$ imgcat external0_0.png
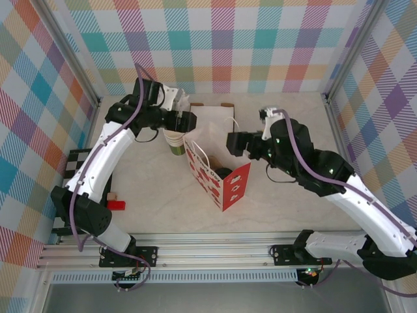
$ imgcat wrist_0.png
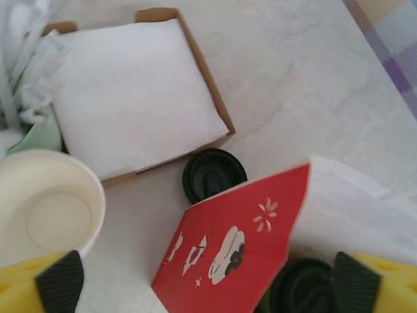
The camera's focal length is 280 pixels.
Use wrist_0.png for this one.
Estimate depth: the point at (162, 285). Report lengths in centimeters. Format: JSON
{"value_cm": 29.3}
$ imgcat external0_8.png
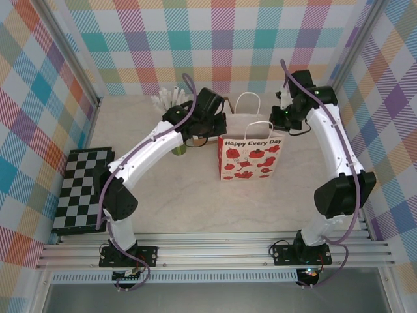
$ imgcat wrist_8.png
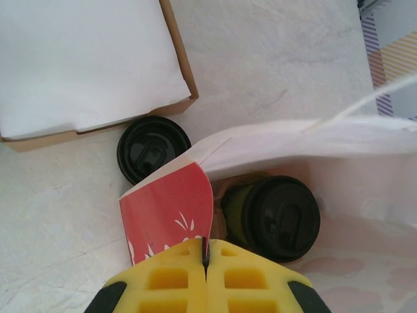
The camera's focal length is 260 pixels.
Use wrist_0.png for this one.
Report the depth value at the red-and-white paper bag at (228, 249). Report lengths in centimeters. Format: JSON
{"value_cm": 18.5}
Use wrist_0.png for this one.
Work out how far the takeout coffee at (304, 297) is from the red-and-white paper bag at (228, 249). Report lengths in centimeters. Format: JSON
{"value_cm": 14.3}
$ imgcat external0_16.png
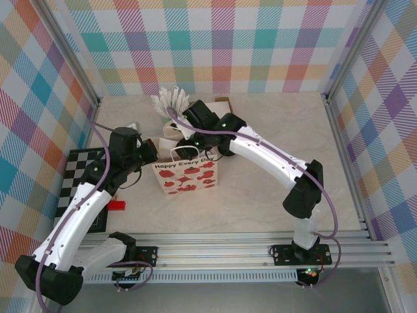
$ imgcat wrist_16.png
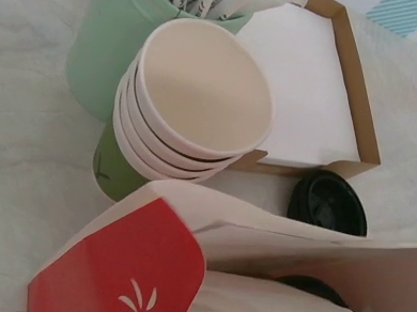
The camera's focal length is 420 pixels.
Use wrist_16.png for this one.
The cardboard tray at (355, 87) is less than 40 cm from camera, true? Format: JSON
{"value": false}
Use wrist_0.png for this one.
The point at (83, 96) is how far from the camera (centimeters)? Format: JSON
{"value_cm": 34.4}
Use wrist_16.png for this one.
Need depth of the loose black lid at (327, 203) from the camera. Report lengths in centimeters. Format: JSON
{"value_cm": 45.0}
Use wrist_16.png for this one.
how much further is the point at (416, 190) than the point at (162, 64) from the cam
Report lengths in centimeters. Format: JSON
{"value_cm": 32.5}
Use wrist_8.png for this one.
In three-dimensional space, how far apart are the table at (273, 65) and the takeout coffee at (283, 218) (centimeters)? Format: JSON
{"value_cm": 29.3}
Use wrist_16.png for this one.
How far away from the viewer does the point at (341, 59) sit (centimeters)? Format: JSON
{"value_cm": 52.1}
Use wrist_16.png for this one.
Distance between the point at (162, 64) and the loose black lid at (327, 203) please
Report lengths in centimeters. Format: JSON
{"value_cm": 27.9}
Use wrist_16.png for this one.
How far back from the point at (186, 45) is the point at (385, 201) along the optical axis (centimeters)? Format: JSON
{"value_cm": 27.0}
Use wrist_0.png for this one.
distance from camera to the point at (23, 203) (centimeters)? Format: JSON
{"value_cm": 25.3}
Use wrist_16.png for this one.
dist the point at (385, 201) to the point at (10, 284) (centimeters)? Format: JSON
{"value_cm": 43.4}
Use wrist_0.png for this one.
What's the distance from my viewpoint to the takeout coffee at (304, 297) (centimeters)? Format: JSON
{"value_cm": 27.3}
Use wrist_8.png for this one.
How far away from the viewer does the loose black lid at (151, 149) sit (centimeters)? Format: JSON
{"value_cm": 31.5}
